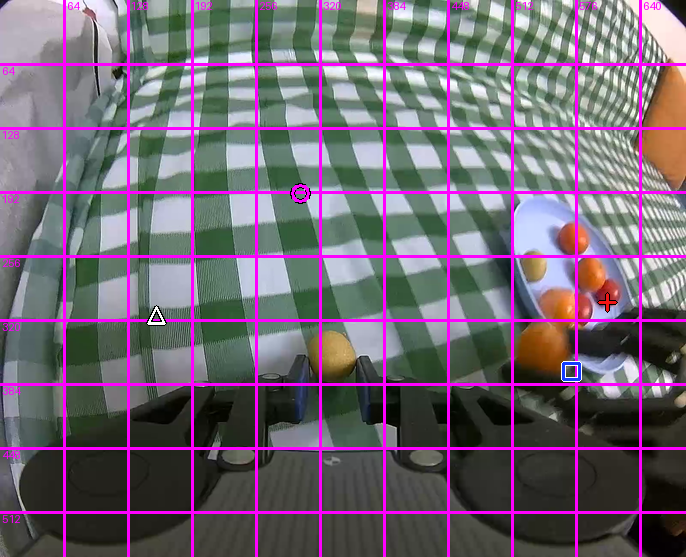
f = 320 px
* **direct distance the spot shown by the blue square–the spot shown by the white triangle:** 12.9 inches
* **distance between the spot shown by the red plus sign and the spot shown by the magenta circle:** 13.4 inches
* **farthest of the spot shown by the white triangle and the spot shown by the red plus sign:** The spot shown by the red plus sign
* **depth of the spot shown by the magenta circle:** 9.9 inches
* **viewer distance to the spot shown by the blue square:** 8.5 inches
